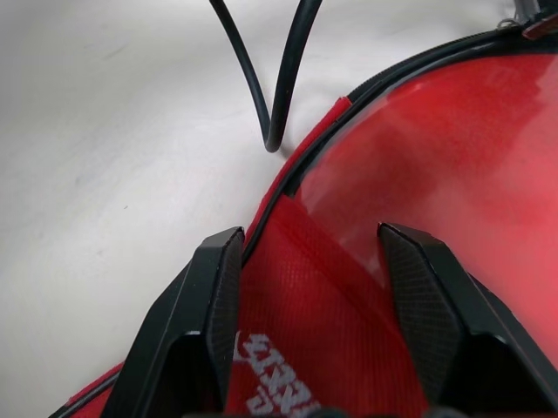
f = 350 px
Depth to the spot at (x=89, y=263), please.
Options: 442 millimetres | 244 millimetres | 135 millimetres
135 millimetres
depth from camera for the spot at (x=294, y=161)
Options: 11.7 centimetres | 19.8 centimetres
11.7 centimetres
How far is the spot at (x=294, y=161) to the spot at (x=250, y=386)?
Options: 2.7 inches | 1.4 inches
2.7 inches
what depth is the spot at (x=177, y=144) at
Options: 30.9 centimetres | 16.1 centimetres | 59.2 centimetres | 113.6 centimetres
16.1 centimetres
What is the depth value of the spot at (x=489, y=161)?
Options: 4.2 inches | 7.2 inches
4.2 inches
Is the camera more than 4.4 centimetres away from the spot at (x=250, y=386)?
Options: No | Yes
Yes
